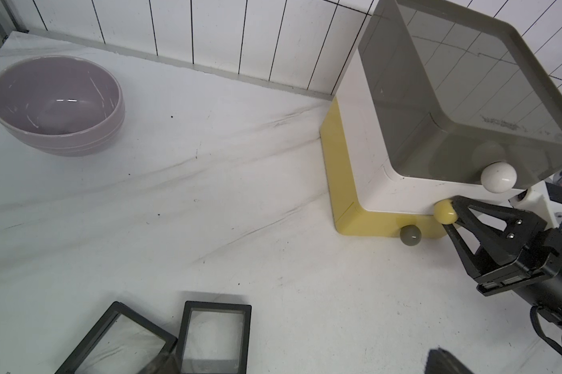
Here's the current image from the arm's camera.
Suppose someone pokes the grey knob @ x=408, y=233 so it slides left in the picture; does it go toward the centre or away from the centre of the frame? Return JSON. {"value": "toward the centre"}
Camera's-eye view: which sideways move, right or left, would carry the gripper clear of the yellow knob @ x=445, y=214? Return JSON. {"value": "left"}
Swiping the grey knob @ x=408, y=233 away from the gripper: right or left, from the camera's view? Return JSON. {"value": "right"}
